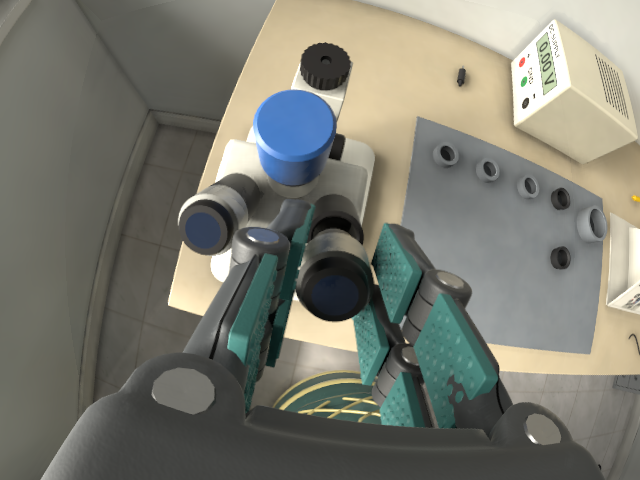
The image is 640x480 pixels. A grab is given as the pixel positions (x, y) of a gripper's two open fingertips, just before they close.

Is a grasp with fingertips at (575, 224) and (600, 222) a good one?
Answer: Yes

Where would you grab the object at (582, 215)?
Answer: [[583, 202], [593, 248]]

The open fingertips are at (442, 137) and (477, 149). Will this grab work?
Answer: No

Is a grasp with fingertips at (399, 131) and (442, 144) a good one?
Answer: No

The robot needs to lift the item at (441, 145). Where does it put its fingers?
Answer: [[430, 141], [456, 171]]

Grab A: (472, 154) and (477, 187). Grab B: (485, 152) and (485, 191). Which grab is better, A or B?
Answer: B

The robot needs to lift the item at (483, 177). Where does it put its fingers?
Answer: [[475, 154], [495, 187]]

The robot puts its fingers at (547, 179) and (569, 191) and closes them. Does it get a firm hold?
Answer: No

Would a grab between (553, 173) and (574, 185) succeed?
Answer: No

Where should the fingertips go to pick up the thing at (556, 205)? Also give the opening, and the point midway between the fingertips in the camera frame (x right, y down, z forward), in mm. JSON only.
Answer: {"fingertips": [[552, 184], [563, 216]], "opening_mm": 58, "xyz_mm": [415, -69, 457]}

